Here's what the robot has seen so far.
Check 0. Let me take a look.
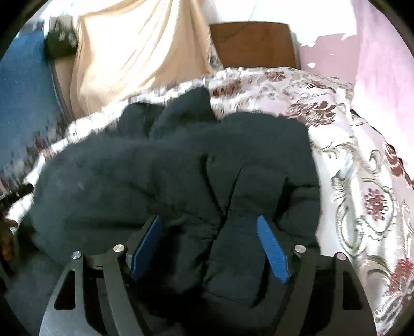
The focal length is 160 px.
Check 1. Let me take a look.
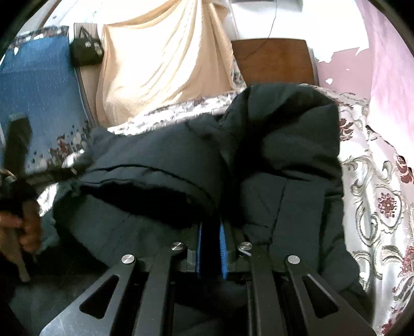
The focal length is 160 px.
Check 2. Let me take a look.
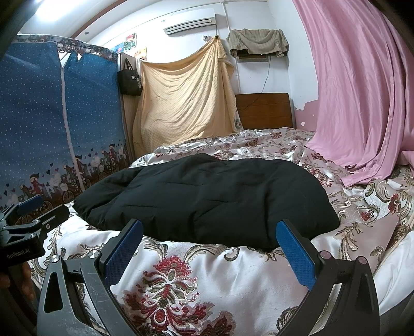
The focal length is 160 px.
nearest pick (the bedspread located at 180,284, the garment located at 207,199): The bedspread
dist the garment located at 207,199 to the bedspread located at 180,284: 128 millimeters
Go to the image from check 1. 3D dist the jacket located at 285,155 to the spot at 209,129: 82 millimeters
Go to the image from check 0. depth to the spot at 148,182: 147 millimeters
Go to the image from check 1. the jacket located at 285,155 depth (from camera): 149 millimeters
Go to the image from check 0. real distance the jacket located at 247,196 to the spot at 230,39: 1396 millimeters
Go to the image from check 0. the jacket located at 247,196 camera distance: 129 millimeters
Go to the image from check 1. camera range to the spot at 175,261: 70 millimeters
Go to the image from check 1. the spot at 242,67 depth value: 1110 millimeters
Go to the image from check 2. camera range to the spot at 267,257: 148 millimeters
